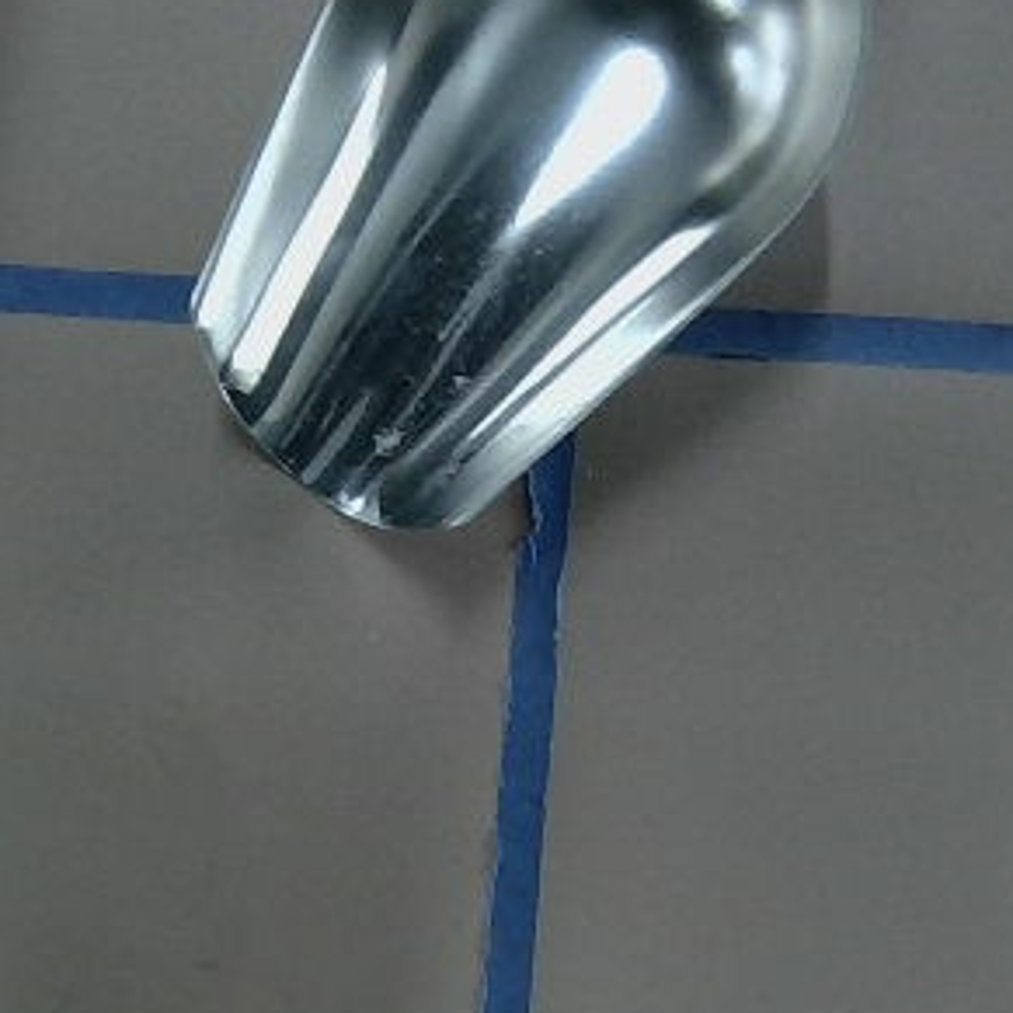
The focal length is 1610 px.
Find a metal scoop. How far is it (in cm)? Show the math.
Pixel: (569, 92)
Endpoints: (318, 29), (751, 253)
Size in the image = √((751 − 318)² + (253 − 29)²) = 488 px
True size ≈ 9.2 cm
Depth = focal length × true size ÷ size in the image = 1610 × 9.2 ÷ 488 = 30.4 cm
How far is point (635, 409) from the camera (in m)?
0.33
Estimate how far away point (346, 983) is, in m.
0.33
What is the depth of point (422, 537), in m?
0.33
